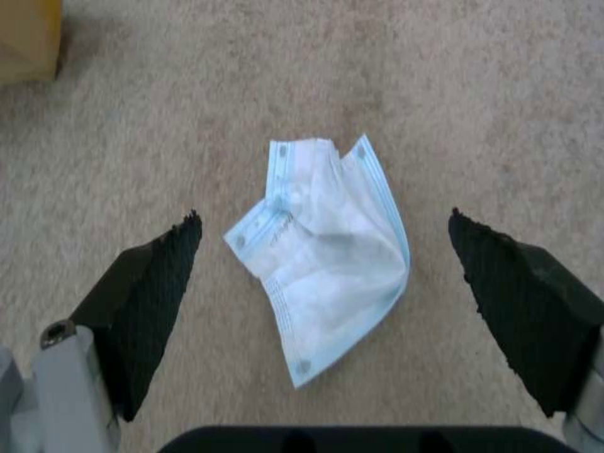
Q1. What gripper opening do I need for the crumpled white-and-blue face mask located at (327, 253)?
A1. Approx. 9.3 cm

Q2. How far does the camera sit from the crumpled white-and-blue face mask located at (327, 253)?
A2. Approx. 18.3 cm

